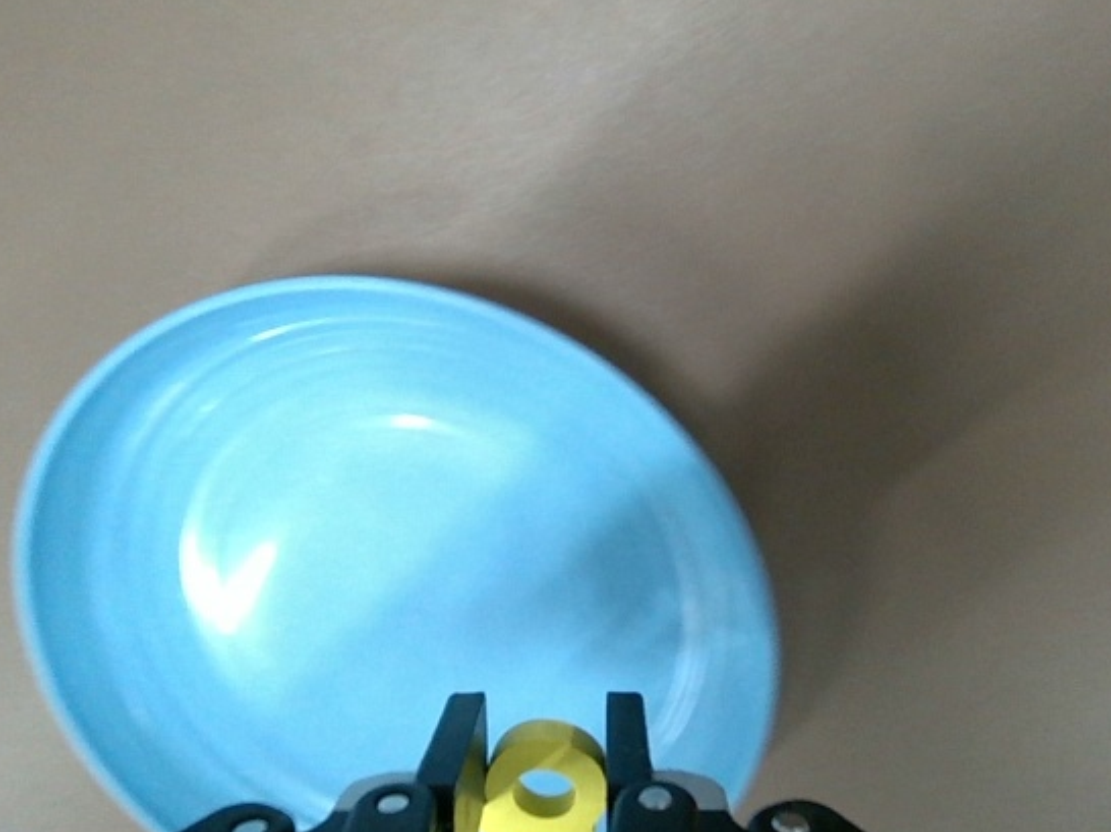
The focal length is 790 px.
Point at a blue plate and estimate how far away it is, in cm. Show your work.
Position in the image: (334, 503)
Opposite edges: (18, 569), (743, 524)
Span in the image = √((743 − 18)² + (569 − 524)²) = 726 px
True span ≈ 18.7 cm
Depth = focal length × true span / span in the image = 790 × 18.7 / 726 = 20.3 cm
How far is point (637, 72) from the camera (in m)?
0.175
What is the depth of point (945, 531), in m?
0.201
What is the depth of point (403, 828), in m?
0.110
